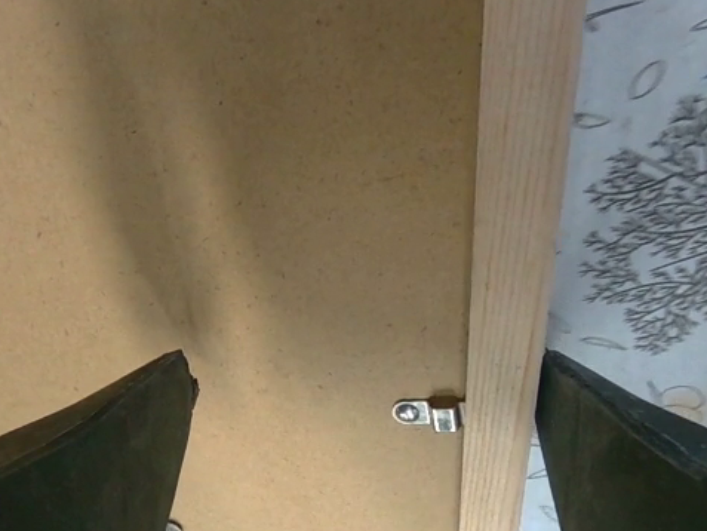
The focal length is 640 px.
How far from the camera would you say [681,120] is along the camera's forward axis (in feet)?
0.389

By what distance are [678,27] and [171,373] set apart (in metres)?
0.116

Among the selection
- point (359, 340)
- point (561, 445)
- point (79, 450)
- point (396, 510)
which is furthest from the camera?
point (396, 510)

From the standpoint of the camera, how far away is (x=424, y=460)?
0.172 m

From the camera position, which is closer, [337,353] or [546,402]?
[546,402]

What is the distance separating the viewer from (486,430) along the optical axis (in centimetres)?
15.3

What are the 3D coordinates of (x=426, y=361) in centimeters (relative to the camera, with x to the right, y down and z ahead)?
(1.8, 2.3, 15.5)

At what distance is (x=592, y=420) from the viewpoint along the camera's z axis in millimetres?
108

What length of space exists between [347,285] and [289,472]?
2.70 inches

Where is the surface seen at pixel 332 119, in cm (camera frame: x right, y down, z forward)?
(-0.4, -2.9, 13.0)

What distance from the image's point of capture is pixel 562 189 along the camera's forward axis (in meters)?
0.119

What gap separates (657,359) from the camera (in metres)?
0.145

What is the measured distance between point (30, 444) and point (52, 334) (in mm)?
93

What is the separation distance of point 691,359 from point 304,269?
9.1cm

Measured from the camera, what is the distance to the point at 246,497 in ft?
0.638

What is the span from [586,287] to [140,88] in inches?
4.11

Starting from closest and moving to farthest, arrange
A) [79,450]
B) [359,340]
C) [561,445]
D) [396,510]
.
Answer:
[79,450] < [561,445] < [359,340] < [396,510]

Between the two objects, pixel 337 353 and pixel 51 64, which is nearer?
pixel 51 64

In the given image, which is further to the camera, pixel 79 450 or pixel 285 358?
pixel 285 358

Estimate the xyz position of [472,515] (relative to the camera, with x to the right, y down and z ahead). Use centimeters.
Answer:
(3.2, 6.8, 17.0)

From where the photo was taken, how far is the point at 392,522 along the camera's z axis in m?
0.188

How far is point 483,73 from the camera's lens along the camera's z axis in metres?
0.114

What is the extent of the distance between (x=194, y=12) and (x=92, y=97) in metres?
0.031
